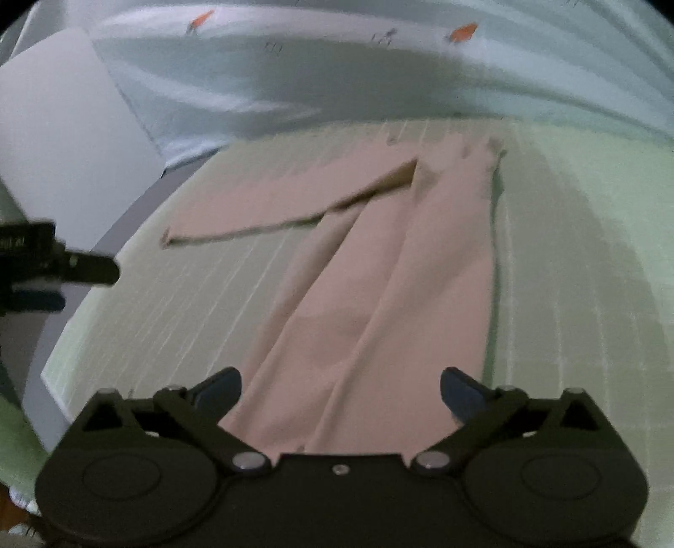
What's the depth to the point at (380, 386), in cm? 19.1
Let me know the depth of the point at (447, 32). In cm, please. 36.4
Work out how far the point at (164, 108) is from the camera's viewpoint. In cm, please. 57.7
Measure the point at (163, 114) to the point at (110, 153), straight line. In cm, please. 16.3
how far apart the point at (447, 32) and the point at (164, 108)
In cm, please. 64.3
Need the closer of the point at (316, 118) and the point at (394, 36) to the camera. point at (394, 36)
